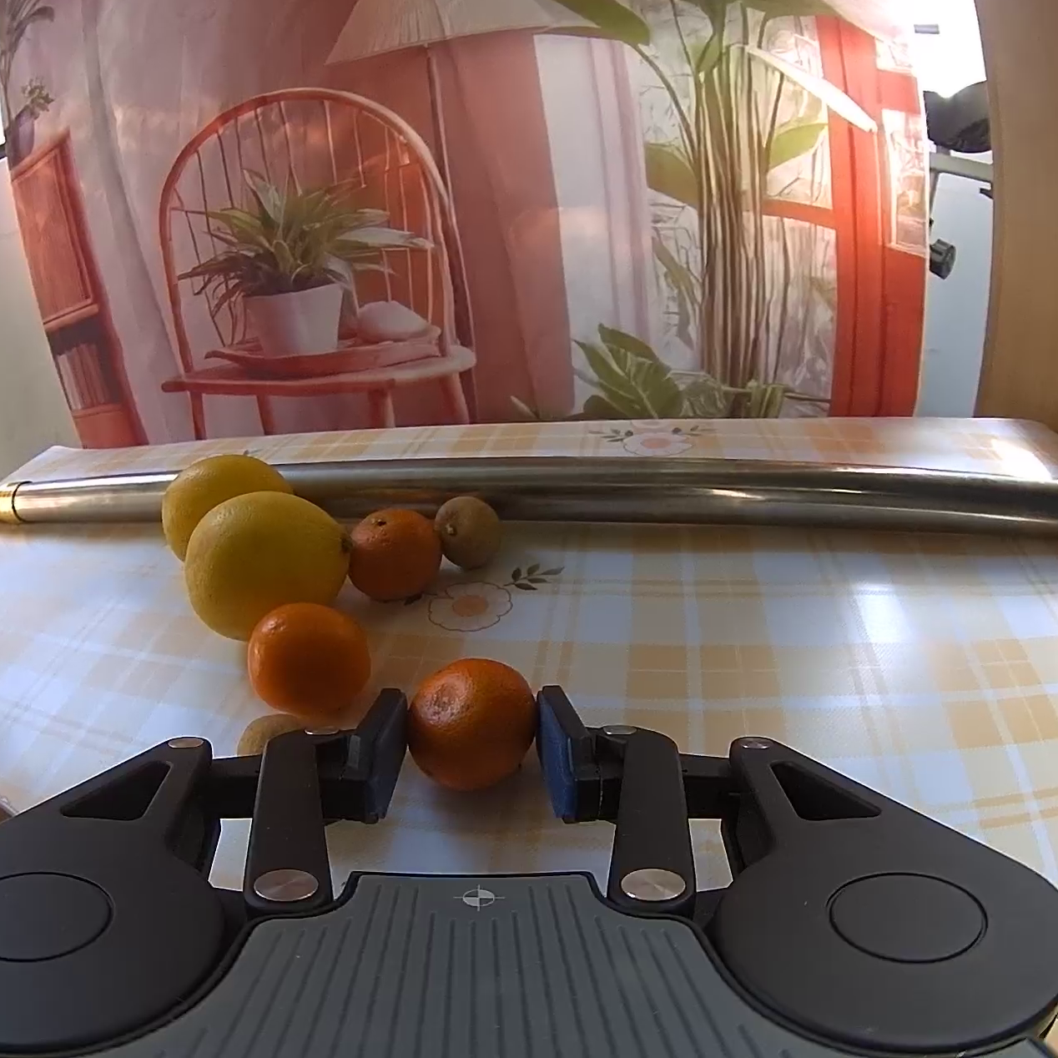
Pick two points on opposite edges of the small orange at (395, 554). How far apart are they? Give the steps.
Actual span ~ 3.4 cm
Opposite edges: (395, 509), (395, 600)
Span in the image = 600 - 509 = 91 px
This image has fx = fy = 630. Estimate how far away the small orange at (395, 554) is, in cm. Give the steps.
Depth = focal length * actual span / span in the image = 630 * 3.4 / 91 = 23.5 cm
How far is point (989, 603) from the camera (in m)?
0.180
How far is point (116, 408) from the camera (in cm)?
85.6
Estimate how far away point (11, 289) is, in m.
0.911
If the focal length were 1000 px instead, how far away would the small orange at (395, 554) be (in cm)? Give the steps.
Depth = focal length * actual span / span in the image = 1000 * 3.4 / 91 = 37.4 cm
